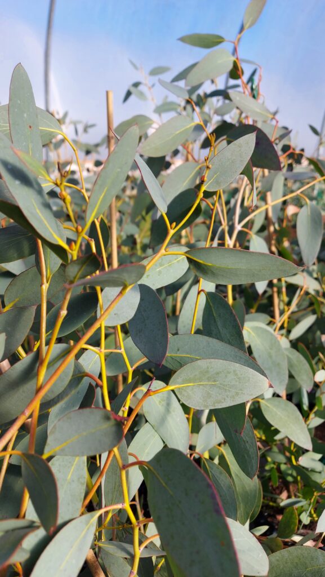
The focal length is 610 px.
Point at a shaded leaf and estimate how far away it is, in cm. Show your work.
Location: (41, 489)
Opposite edges: (30, 453), (52, 532)
Size in pixels = √((52 - 30)² + (532 - 453)²) = 82 px
Real size ≈ 4.1 cm
Depth = focal length × real size / size in pixels = 610 × 4.1 / 82 = 30.5 cm
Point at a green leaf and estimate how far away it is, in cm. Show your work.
Location: (237, 265)
Opposite edges: (188, 260), (299, 269)
Size in pixels = √((299 - 188)² + (269 - 260)²) = 111 px
Real size ≈ 6.8 cm
Depth = focal length × real size / size in pixels = 610 × 6.8 / 111 = 37.4 cm
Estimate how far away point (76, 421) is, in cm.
32.1
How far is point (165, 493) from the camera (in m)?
0.33
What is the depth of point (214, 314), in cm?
48.3
